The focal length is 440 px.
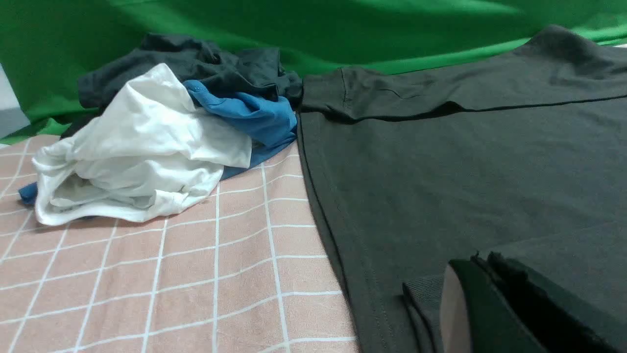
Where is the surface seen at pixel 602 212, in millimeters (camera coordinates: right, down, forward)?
(234, 25, 363)

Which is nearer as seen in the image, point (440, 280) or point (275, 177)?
point (440, 280)

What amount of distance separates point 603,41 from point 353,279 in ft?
1.995

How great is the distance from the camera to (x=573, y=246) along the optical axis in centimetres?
33.4

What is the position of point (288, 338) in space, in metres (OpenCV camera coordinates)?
(-0.018, 0.102, 0.290)

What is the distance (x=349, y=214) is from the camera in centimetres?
39.2

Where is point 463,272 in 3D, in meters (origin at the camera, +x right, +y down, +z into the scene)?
(0.036, 0.022, 0.106)

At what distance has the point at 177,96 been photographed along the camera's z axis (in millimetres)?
441

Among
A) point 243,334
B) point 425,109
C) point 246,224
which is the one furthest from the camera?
point 425,109

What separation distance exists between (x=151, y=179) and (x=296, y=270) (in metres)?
0.173

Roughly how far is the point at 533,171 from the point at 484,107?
141 millimetres

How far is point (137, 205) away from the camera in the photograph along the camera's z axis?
1.398ft

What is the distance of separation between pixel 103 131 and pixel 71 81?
25.3 cm

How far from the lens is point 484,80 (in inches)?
23.90

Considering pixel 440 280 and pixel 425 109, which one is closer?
pixel 440 280

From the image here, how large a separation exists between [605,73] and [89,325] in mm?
647

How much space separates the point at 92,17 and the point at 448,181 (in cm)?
48.4

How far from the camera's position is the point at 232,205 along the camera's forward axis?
42.5cm

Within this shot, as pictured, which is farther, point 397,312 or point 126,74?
point 126,74

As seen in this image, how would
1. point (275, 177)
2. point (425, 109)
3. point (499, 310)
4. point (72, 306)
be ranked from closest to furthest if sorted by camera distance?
point (499, 310), point (72, 306), point (275, 177), point (425, 109)

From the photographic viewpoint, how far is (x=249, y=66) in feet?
1.679

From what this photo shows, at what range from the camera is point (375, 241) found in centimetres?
35.9

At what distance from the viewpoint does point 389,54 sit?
645 millimetres
